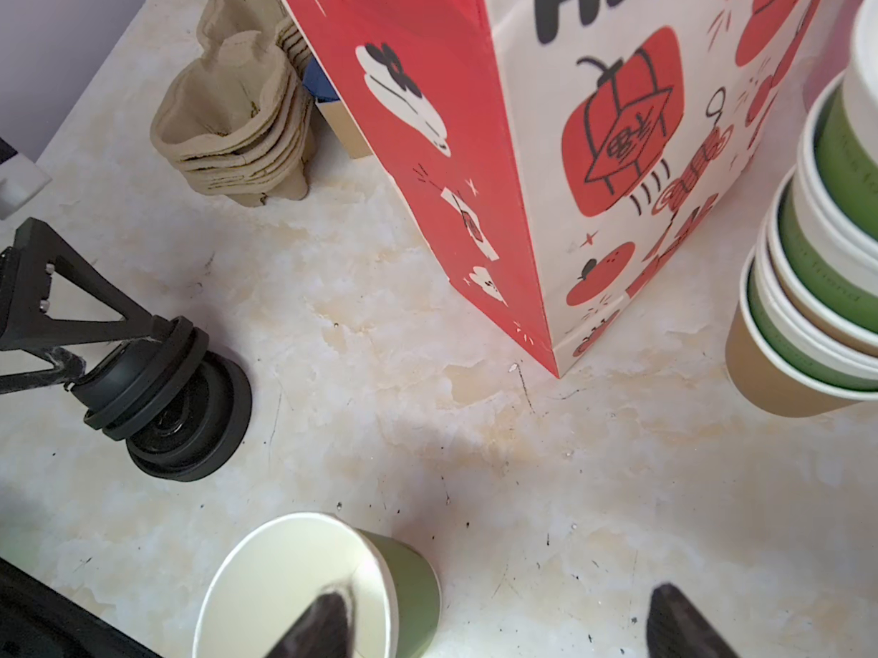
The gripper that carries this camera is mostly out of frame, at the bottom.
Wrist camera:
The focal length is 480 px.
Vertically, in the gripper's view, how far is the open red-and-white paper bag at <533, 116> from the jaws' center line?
80mm up

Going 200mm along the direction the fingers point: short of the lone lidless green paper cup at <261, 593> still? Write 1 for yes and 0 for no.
0

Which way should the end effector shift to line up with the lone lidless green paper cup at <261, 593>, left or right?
left

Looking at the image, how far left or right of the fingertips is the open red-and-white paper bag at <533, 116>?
11mm to the right

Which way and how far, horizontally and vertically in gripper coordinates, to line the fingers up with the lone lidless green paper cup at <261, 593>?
102mm to the left; 104mm down

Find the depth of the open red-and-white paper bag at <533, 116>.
116mm

